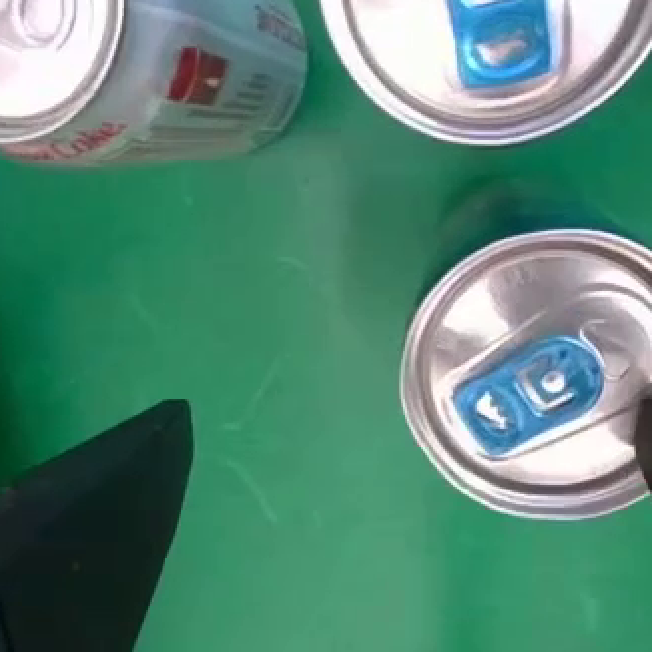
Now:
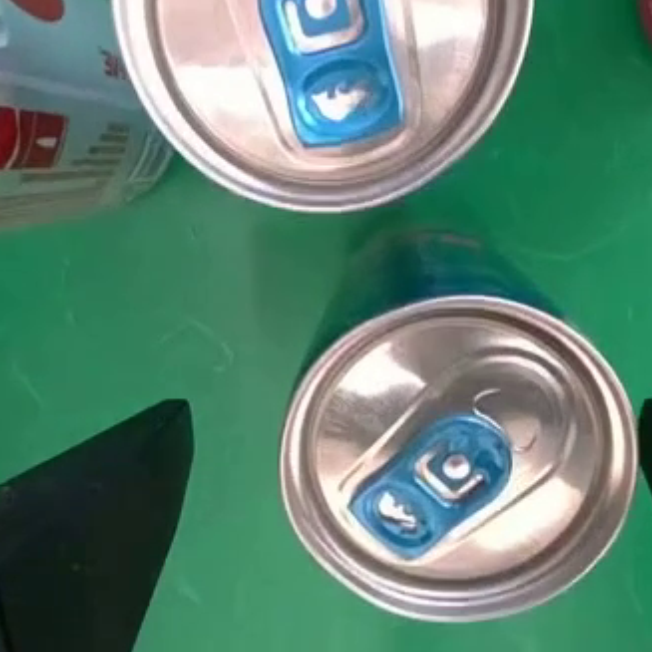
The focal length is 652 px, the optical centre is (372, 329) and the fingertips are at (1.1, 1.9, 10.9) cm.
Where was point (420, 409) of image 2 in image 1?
[533, 326]
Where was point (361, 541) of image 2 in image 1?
[453, 432]
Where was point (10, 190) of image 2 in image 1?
[180, 122]
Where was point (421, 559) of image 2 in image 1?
[503, 457]
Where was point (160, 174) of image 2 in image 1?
[283, 125]
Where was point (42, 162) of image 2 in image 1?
[207, 100]
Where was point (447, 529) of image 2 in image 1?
[533, 435]
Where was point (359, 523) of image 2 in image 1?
[457, 414]
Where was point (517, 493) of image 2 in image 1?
[601, 415]
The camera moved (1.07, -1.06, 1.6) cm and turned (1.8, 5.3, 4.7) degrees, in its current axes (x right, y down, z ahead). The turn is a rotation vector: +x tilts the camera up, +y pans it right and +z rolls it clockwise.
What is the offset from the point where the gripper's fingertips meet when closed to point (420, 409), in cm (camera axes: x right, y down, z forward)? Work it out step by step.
Same point in image 1: (533, 326)
Lens distortion: small
Corrected for the turn = (533, 326) rotated by (-1.8, -5.3, -4.7) degrees = (470, 336)
Disparity in y = 336 − 409 = -73 px
Pixels from centre = 336 − 329 = 7 px
Depth = (focal length × move down − pixels from centre × move ahead) / disparity = (652 × (-1.06) − 7 × 1.6) / (-73) = (-691.12 − 11.2) / (-73) = -702.32 / (-73) = 9.6 cm
Right of the camera = (x − centre x) × depth / focal length = (420 − 372) × 9.6 / 652 = 0.7 cm
Down from the camera = (y − centre y) × depth / focal length = (409 − 329) × 9.6 / 652 = 1.2 cm
From the fingertips = (right, down, depth) − fingertips = (0.7, 1.2, 9.6) − (1.1, 1.9, 10.9) = (-0.4, -0.7, -1.3) cm
Is that point where the fingertips would close? maybe
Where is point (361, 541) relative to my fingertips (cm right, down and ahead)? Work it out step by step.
Same point in image 1: (453, 432)
Lens distortion: small
Corrected for the turn = (453, 432) rotated by (-1.8, -5.3, -4.7) degrees = (402, 448)
Disparity in y = 448 − 541 = -93 px
Pixels from centre = 448 − 329 = 119 px
Depth = (focal length × move down − pixels from centre × move ahead) / disparity = (652 × (-1.06) − 119 × 1.6) / (-93) = (-691.12 − 190.4) / (-93) = -881.52 / (-93) = 9.5 cm
Right of the camera = (x − centre x) × depth / focal length = (361 − 372) × 9.5 / 652 = -0.2 cm
Down from the camera = (y − centre y) × depth / focal length = (541 − 329) × 9.5 / 652 = 3.1 cm
From the fingertips = (right, down, depth) − fingertips = (-0.2, 3.1, 9.5) − (1.1, 1.9, 10.9) = (-1.3, 1.2, -1.4) cm
Is that point where the fingertips would close? yes
